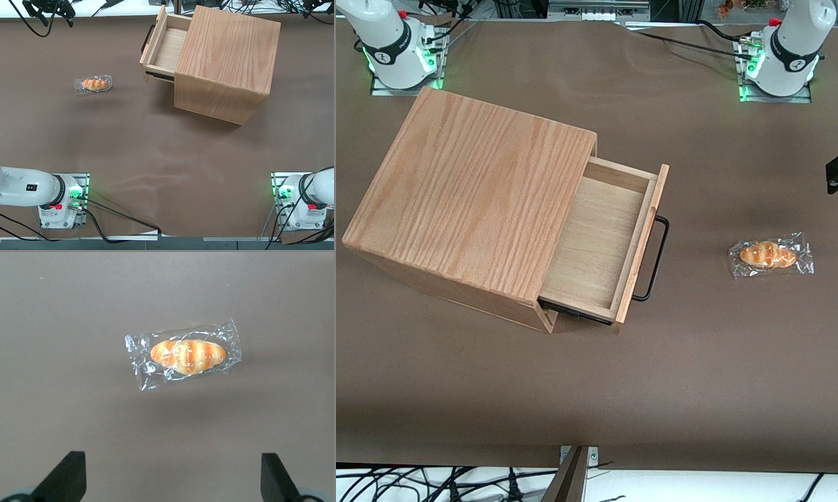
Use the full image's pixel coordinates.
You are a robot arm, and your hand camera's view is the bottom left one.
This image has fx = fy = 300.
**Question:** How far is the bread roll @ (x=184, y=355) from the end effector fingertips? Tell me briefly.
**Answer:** My estimate: 36.8 cm.

